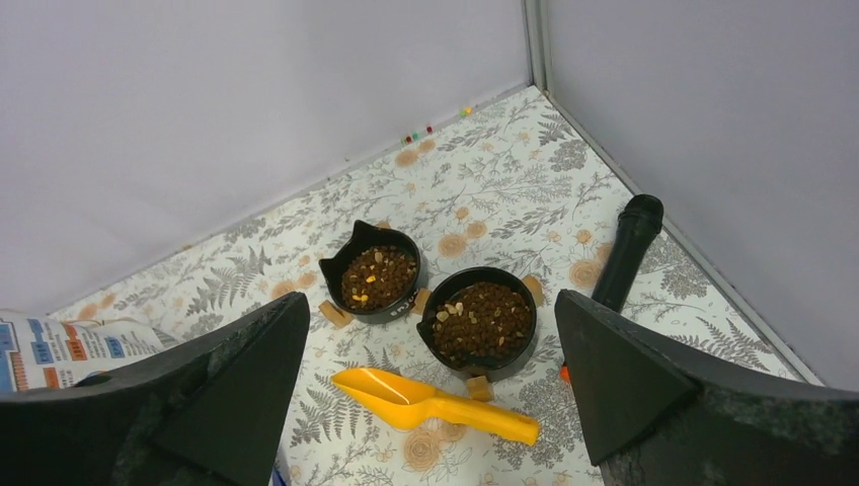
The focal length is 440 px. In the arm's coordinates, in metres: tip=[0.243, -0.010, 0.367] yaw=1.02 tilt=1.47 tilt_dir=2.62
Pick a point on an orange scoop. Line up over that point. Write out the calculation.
Orange scoop: pixel (401, 399)
Spot straight below the gripper: (535, 461)
Error right in the image: about -0.131 m
Error up in the image: about 0.062 m
Image right, in the arm's axes = (cos(yaw), sin(yaw)) = (cos(1.02), sin(1.02)) = (0.523, 0.852)
Image up, in the arm's axes = (-sin(yaw), cos(yaw)) = (-0.852, 0.523)
Move = error right * image right + error up * image up = -0.131 * (0.523, 0.852) + 0.062 * (-0.852, 0.523) = (-0.121, -0.079) m
Goal = tip + move = (0.243, -0.010) + (-0.121, -0.079) = (0.122, -0.089) m
Length of the move = sqrt((-0.121)^2 + (-0.079)^2) = 0.145 m
Already lined up (within 0.02 m)? 0.145 >= 0.02, so no
